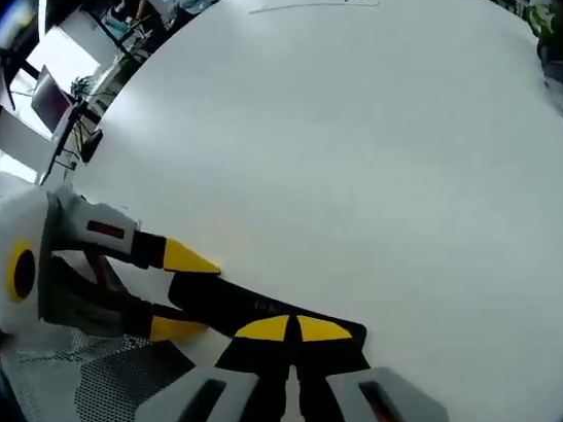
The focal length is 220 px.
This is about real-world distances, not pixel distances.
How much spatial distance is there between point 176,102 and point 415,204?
0.339 metres

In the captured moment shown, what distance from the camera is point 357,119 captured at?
0.529 feet

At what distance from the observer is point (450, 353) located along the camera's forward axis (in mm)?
85

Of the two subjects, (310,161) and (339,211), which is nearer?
(339,211)

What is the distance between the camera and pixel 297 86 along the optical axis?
197mm

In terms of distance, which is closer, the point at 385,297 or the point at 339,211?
the point at 385,297

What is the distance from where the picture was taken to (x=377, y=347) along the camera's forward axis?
10.6 centimetres

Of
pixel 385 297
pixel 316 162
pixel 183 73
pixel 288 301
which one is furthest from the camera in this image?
pixel 183 73

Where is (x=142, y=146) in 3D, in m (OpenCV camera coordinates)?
(-0.214, -0.100, 0.273)

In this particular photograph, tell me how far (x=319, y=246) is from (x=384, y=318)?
0.211 ft

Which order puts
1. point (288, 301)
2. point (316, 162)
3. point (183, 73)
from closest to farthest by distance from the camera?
1. point (288, 301)
2. point (316, 162)
3. point (183, 73)

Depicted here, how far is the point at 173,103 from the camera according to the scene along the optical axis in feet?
0.926

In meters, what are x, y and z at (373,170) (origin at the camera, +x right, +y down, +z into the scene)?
(0.065, -0.030, 0.144)

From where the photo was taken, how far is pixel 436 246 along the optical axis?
0.112 m

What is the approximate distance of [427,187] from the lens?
0.126m

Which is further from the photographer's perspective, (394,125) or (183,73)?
(183,73)

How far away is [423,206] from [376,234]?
40 millimetres

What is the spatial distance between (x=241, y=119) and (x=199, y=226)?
0.114 meters

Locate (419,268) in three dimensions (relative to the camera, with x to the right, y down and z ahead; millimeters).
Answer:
(86, 36, 113)

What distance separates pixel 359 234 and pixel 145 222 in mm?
220

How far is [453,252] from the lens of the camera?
4.21 inches

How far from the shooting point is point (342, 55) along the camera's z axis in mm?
196

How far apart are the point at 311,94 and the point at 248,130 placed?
0.230ft
